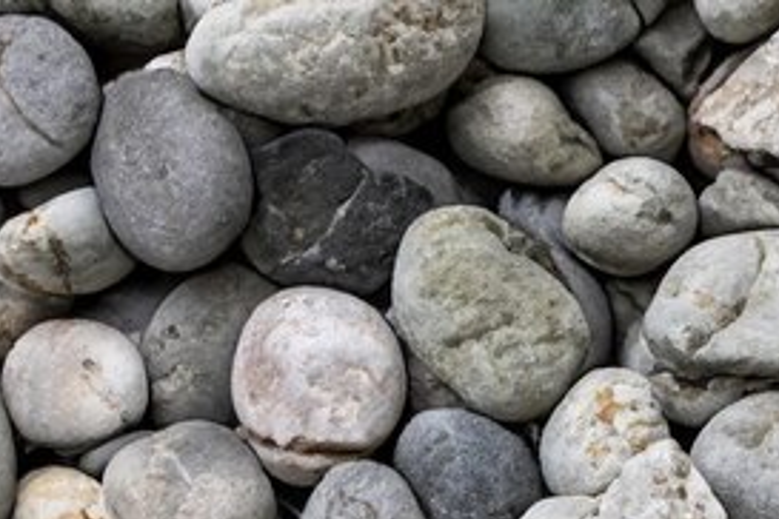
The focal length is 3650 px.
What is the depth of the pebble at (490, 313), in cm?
82.8
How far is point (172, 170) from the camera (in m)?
0.827
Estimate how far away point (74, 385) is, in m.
0.844
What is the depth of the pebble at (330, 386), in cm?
82.9
